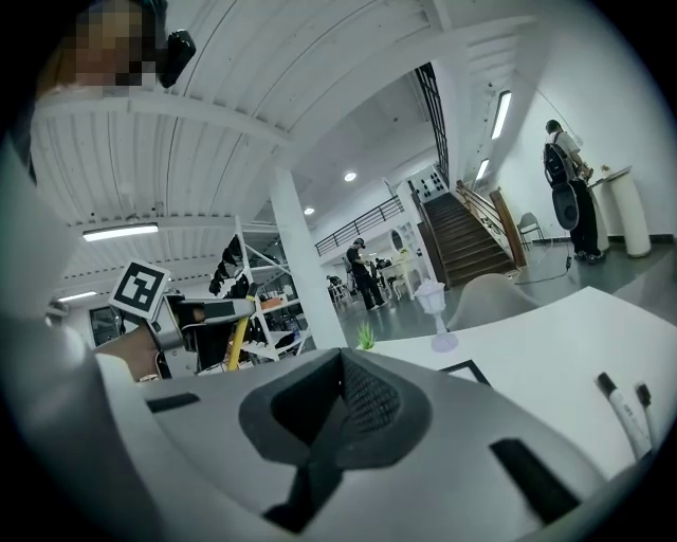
how far is pixel x=225, y=258 from pixel x=364, y=284 in real life
I need it in meters. Round it. Leave out the unit. Answer: 2.7
how far is pixel x=394, y=176 from pixel x=213, y=264 in real life
I need it in meters. Round it. Leave out the unit. Answer: 8.5
how far is pixel x=284, y=203 from pixel x=205, y=231 in real life
I need it in meters. Round it. Leave out the unit. Answer: 2.4
Would you say pixel x=398, y=146 or pixel x=213, y=264 is farther from the camera? Answer: pixel x=398, y=146
Is the distance from the camera to pixel x=284, y=203 greater than the distance to pixel x=394, y=176? Answer: no
Is pixel x=225, y=258 out past 3 m from the camera? Answer: no
how far away is pixel x=205, y=231 from the camera in this shot
I need it in meters. Round it. Leave out the unit. Answer: 2.7
How far away does pixel x=364, y=284 sit from the point where this was shot? I need it in meters. Round it. Leave out the unit. Answer: 3.5
